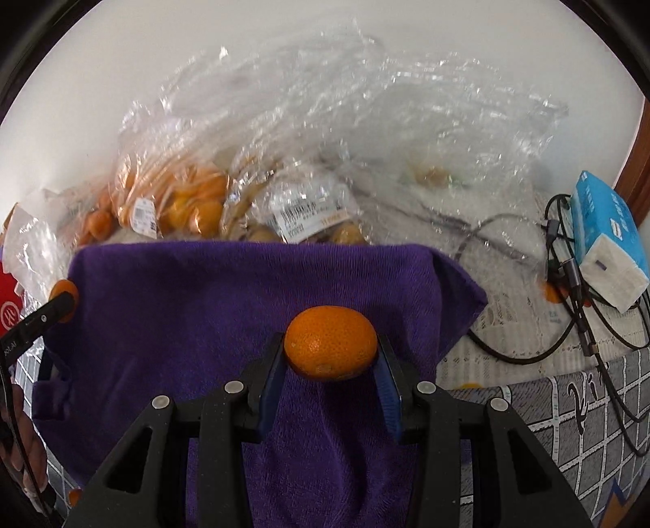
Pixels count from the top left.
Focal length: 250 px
Relative to the point at 237,462, how far back does the point at 330,338 sit in cm? Tell me briefly. Around 5.0cm, I think.
How far is the point at 226,268 to the point at 250,458 in cm? Tell me briefly. Looks like 11.6cm.
If you measured from the camera, how much farther would the point at 202,226 be than the point at 166,359 in cm? Tell me briefly. By about 5.2cm.
Is distance camera to the point at 188,150 smaller than 13cm? Return a boolean. False
Is the point at 226,268 more distant from the camera than 10cm? Return a boolean. True
How much distance separates the camera from the point at 250,458 in cm? Tell me briefly. That's 10.5cm.
From the point at 202,226, how far is the point at 330,338 in cm? Tell me briefly. Looks like 15.7cm.
The point at 188,150 from the point at 166,359, distance in cm? Tell me briefly. 19.2cm or so.
